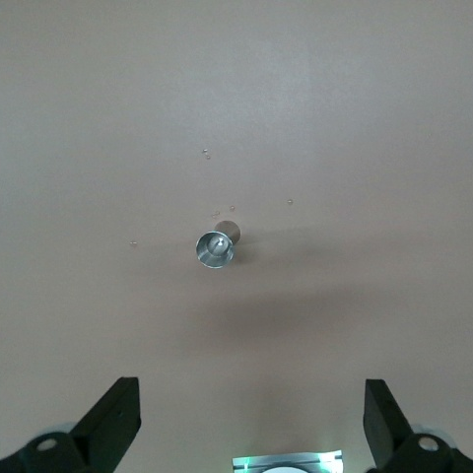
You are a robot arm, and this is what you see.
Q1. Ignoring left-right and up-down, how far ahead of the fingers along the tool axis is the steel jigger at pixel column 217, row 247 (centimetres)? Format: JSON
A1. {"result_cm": 33.6}

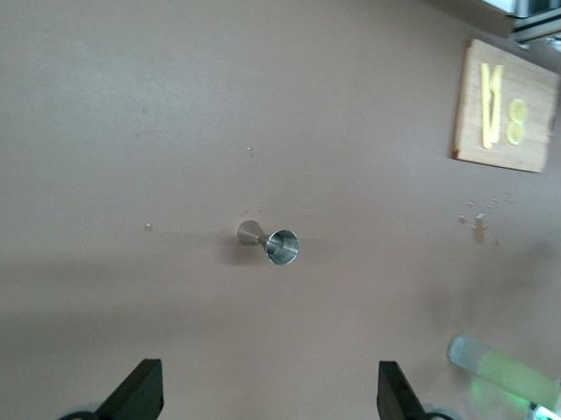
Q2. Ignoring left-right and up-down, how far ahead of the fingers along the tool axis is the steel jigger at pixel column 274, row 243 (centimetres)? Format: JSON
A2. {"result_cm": 32.7}

